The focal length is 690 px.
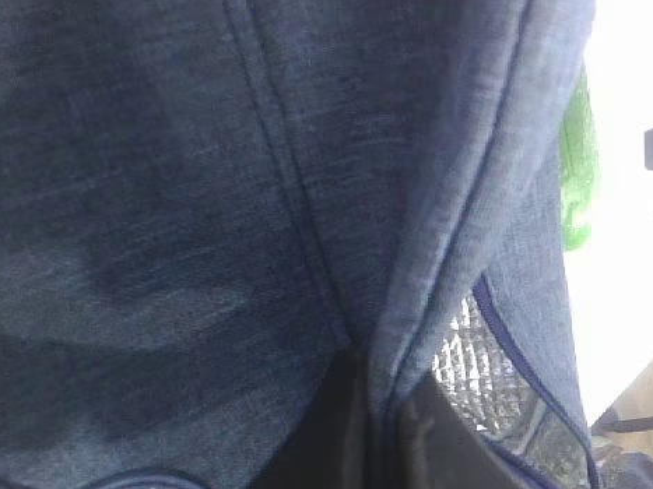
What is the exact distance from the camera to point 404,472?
85 millimetres

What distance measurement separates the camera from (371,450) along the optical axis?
9.7 cm

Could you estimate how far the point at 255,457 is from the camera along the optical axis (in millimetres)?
137

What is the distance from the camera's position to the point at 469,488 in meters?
0.077

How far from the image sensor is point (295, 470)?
0.270ft
